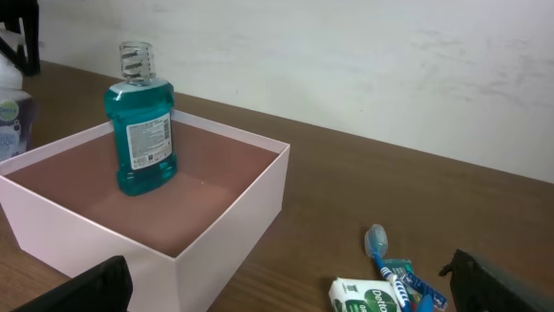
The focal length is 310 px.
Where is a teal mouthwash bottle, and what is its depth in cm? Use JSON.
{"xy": [140, 97], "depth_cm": 32.4}
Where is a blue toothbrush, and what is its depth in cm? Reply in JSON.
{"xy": [375, 239], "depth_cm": 32.9}
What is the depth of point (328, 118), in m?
0.623
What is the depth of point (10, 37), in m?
0.340
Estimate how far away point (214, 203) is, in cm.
38.3
